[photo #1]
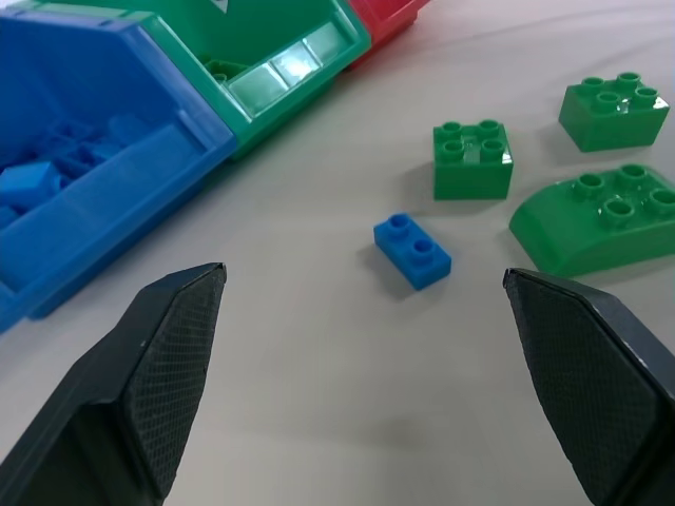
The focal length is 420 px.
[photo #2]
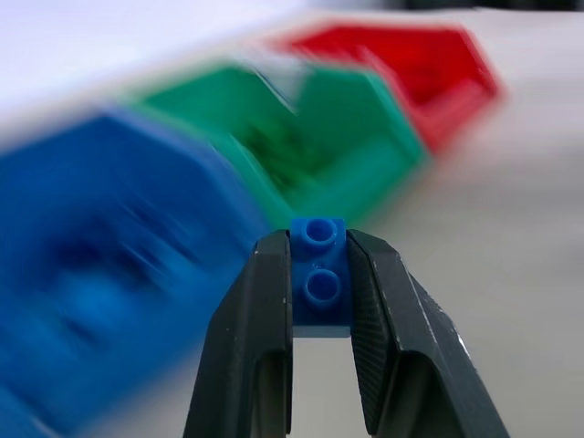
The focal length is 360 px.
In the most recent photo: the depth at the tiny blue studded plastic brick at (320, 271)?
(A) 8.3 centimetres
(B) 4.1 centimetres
A
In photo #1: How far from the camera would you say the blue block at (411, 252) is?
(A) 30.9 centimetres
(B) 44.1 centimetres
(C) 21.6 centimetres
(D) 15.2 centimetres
D
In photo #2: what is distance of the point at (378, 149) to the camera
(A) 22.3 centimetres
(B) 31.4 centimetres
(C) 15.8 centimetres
A
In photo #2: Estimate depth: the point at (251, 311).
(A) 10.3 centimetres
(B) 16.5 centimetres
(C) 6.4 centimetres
C
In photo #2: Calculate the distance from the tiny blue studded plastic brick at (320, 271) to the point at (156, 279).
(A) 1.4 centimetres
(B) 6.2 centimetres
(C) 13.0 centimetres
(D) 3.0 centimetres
C
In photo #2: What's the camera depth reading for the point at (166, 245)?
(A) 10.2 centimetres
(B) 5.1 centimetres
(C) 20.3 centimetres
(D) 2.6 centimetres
C
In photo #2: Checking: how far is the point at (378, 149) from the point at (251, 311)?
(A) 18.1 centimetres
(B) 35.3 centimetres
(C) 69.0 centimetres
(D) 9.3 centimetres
A
